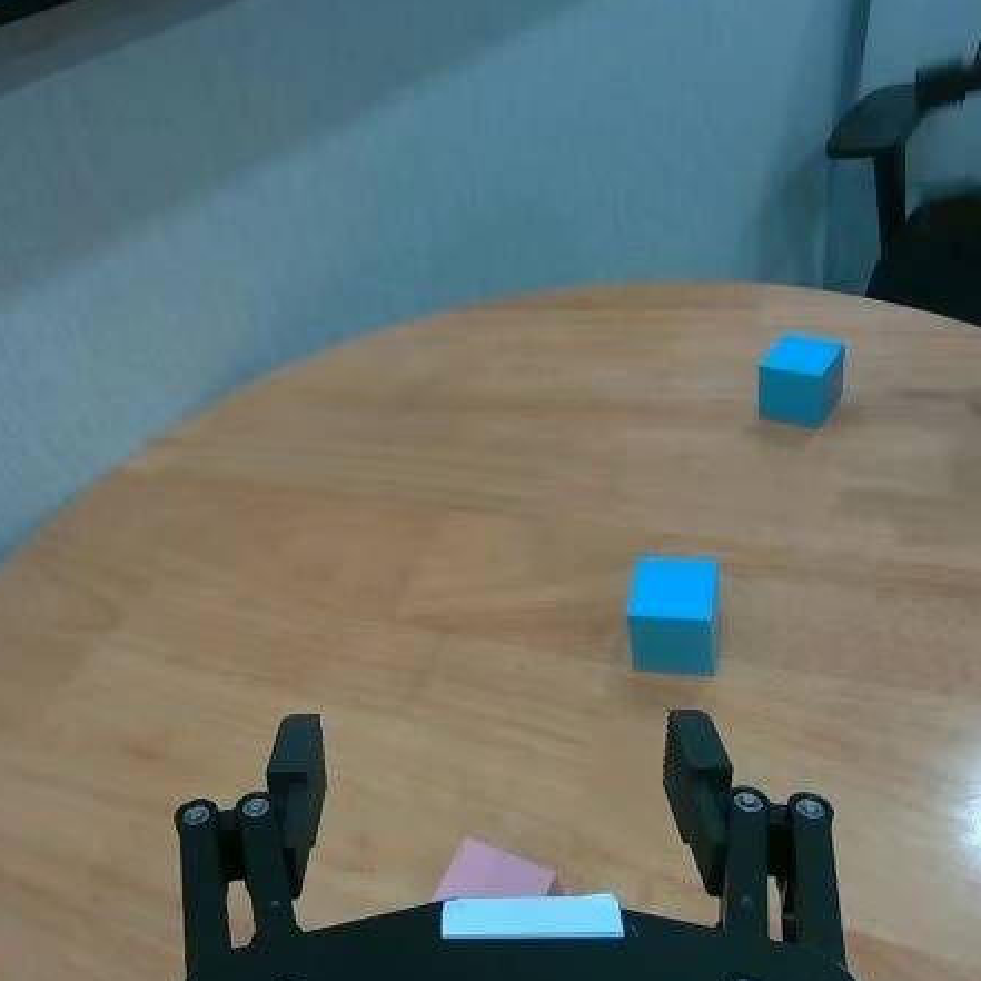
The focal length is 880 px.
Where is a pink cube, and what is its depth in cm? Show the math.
Location: (494, 868)
Edge pixels: (446, 870), (544, 865)
Apparent span = √((544 − 446)² + (870 − 865)²) = 98 px
True span ≈ 2.8 cm
Distance from the camera = focal length × true span / apparent span = 880 × 2.8 / 98 = 25.1 cm
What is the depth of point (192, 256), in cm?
54.9
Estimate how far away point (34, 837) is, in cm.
33.5
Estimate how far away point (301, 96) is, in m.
0.578
